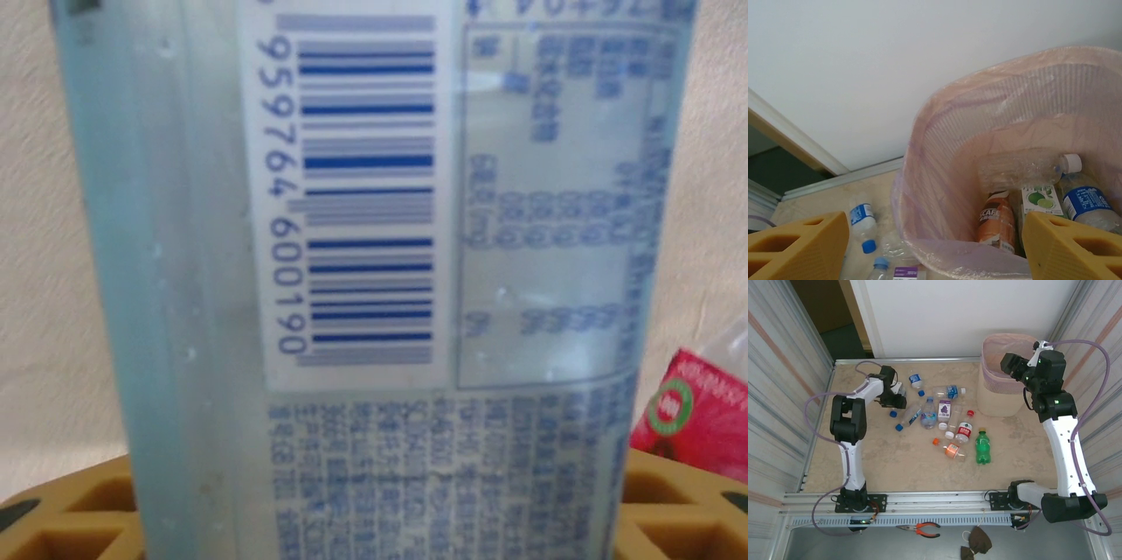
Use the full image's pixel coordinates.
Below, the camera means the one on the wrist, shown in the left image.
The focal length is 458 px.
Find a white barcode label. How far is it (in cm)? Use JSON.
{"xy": [374, 234], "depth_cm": 4.4}
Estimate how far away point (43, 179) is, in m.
0.085
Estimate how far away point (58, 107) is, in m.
0.082
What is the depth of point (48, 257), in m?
0.088
